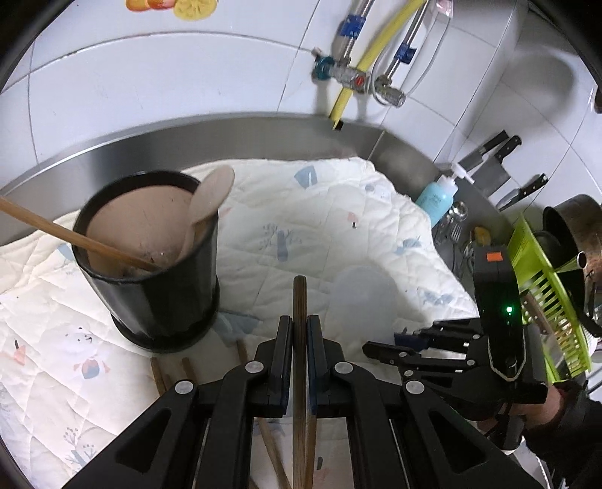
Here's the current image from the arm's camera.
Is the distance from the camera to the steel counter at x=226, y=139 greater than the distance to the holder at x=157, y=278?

yes

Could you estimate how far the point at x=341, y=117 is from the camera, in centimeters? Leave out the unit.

38.7

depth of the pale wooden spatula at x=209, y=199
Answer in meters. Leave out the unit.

0.133

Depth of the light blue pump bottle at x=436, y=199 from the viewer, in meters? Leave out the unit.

0.410

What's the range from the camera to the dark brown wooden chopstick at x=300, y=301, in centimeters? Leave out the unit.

13.0

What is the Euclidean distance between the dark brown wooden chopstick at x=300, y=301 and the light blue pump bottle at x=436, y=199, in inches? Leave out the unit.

16.7

